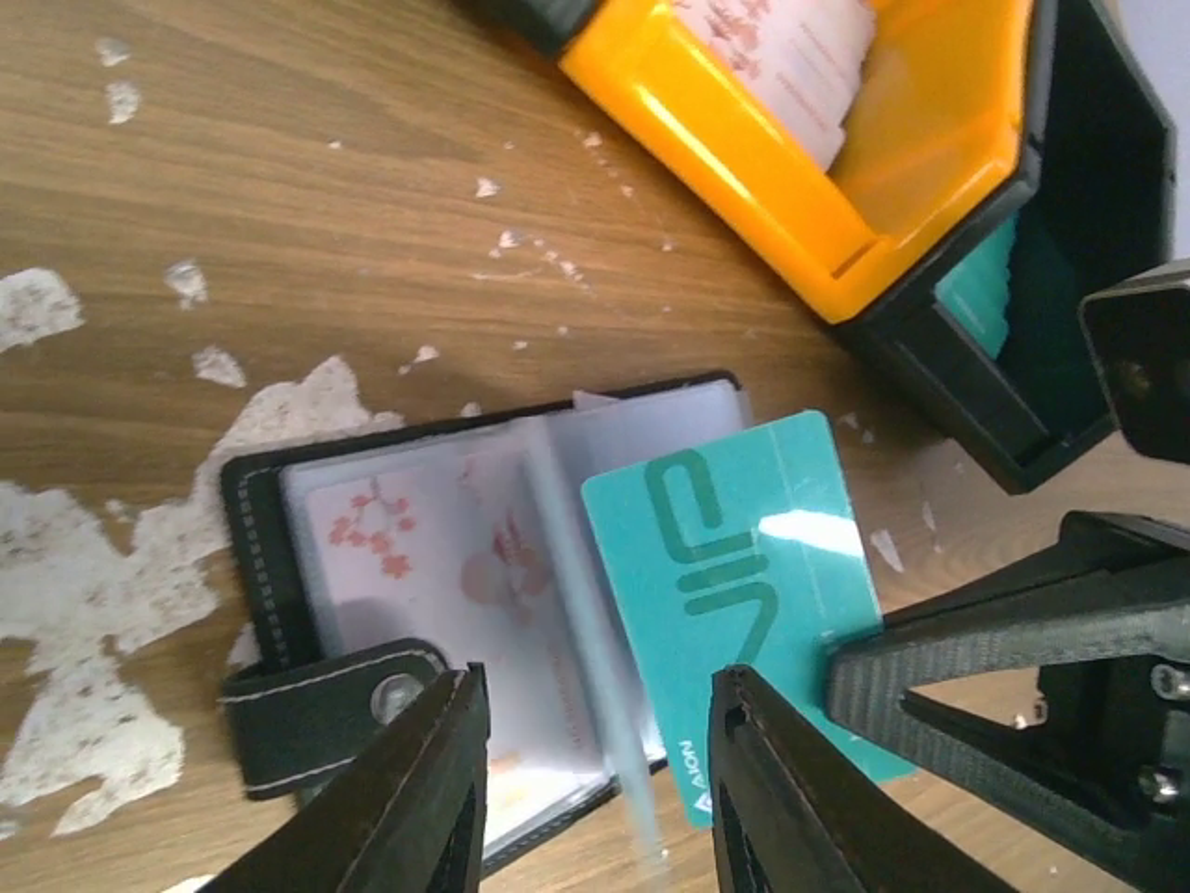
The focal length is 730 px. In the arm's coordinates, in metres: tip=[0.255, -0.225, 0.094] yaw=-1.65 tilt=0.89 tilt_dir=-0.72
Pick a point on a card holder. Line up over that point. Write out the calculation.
Card holder: at (279, 748)
Spot straight below the gripper: (405, 684)
Gap right in the image ≈ -0.022 m
Gap up in the image ≈ -0.011 m
Image right, in the arm's axes = (cos(yaw), sin(yaw)) = (cos(-1.65), sin(-1.65)) = (-0.079, -0.997)
Image up, in the arm's axes = (-sin(yaw), cos(yaw)) = (0.997, -0.079)
Move = gap right × image right + gap up × image up = -0.022 × (-0.079, -0.997) + (-0.011) × (0.997, -0.079) = (-0.009, 0.023) m
Target = tip + move = (0.255, -0.225) + (-0.009, 0.023) = (0.246, -0.202) m
Length of the move = √((-0.009)² + 0.023²) = 0.025 m
Lined up before moving (within 0.02 m)? 0.025 ≥ 0.02, so no
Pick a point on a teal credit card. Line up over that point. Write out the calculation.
Teal credit card: at (729, 538)
Spot straight below the gripper: (405, 684)
Gap right in the image ≈ 0.056 m
Gap up in the image ≈ 0.029 m
Image right, in the arm's axes = (cos(yaw), sin(yaw)) = (cos(-1.65), sin(-1.65)) = (-0.079, -0.997)
Image up, in the arm's axes = (-sin(yaw), cos(yaw)) = (0.997, -0.079)
Move = gap right × image right + gap up × image up = 0.056 × (-0.079, -0.997) + 0.029 × (0.997, -0.079) = (0.024, -0.058) m
Target = tip + move = (0.255, -0.225) + (0.024, -0.058) = (0.279, -0.283) m
Length of the move = √(0.024² + (-0.058)²) = 0.063 m
Lined up before moving (within 0.02 m)? 0.063 ≥ 0.02, so no
